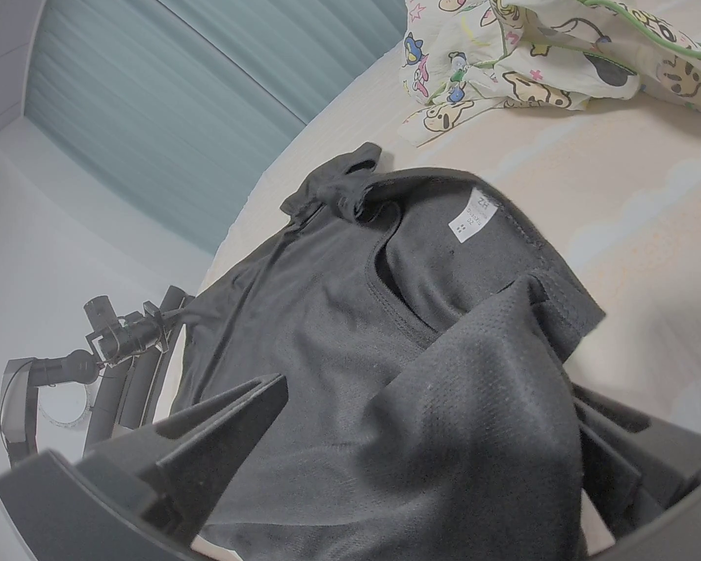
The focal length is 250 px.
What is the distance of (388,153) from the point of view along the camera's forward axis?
0.259m

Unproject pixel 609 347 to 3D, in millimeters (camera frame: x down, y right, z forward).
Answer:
(27, 89, 61)

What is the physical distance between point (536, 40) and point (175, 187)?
2437 mm

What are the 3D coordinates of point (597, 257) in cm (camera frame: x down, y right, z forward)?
(-0.7, 10.0, 7.4)

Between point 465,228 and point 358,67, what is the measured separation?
1541mm

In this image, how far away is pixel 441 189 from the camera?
160mm

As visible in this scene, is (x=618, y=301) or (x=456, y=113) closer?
(x=618, y=301)

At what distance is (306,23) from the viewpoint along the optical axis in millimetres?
960

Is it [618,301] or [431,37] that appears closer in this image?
[618,301]

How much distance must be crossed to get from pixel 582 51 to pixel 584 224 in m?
0.101

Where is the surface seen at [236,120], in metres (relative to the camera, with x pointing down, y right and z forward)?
(-1.006, -0.780, 1.419)

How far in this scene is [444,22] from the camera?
6.83 inches

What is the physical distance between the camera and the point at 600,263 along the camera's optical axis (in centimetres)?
7.2

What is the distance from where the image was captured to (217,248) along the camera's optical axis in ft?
7.841

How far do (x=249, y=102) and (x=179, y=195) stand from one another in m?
1.072

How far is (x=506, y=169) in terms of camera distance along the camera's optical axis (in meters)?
0.129

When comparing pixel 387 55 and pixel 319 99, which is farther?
pixel 319 99

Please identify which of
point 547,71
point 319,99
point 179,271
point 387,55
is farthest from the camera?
point 179,271

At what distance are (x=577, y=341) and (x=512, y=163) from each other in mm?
113

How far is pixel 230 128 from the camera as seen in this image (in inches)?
57.64

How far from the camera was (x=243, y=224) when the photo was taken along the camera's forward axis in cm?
86.0

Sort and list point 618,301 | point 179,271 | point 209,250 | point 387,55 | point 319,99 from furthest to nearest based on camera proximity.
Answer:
point 209,250 → point 179,271 → point 319,99 → point 387,55 → point 618,301

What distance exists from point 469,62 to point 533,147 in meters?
0.119
